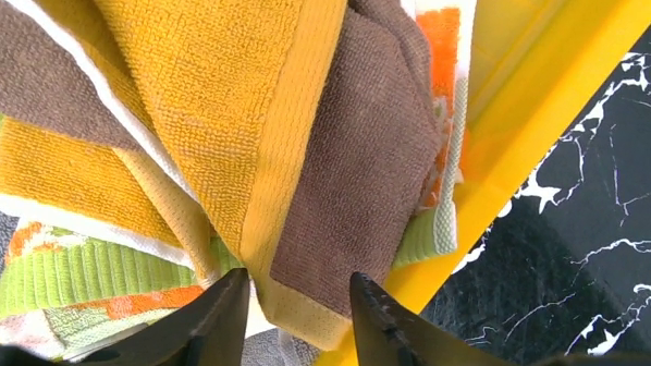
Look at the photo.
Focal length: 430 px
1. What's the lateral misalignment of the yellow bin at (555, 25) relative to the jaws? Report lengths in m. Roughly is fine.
Right: 0.10 m.
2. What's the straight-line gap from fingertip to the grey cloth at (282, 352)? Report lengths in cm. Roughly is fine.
Approximately 4 cm.
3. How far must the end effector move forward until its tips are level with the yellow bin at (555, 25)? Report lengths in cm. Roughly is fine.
Approximately 9 cm.
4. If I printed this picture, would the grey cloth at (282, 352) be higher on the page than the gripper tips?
No.
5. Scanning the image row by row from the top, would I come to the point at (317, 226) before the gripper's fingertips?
Yes.
